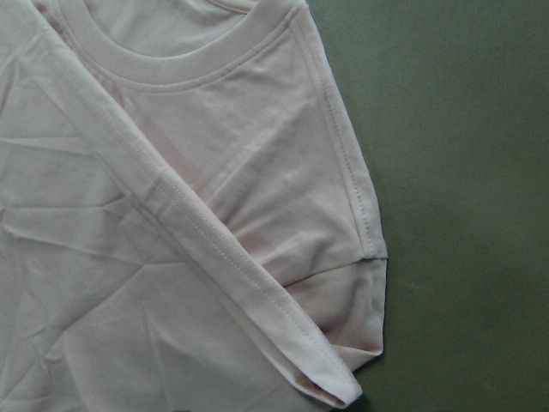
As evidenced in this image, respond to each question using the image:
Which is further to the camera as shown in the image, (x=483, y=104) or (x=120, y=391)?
(x=120, y=391)

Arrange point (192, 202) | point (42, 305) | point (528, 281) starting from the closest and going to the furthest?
1. point (528, 281)
2. point (192, 202)
3. point (42, 305)

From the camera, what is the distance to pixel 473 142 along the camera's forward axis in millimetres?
182

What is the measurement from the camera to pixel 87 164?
234 mm

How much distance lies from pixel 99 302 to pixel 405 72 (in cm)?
20.3

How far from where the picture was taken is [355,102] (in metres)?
0.198

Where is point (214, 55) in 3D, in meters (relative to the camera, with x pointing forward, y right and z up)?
(0.219, -0.034, 0.083)

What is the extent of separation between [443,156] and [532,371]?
9.9 cm

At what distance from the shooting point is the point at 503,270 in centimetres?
17.3

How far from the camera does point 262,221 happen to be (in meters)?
0.204

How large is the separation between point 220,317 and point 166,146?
0.098 metres

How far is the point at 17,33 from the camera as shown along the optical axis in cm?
25.6

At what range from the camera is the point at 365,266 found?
0.615 feet

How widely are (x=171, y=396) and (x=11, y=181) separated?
164mm

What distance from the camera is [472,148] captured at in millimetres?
182

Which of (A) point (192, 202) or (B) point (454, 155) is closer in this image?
(B) point (454, 155)

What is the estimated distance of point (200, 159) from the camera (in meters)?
0.217

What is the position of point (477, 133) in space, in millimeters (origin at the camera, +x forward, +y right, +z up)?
(182, 93, 33)

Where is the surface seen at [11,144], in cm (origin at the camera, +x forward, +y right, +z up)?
(24.9, -16.6, 3.8)

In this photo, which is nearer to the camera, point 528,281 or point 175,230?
point 528,281

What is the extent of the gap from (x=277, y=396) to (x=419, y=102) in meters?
0.157

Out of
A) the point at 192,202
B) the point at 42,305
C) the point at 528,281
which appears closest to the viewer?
the point at 528,281

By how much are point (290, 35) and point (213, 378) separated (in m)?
0.182
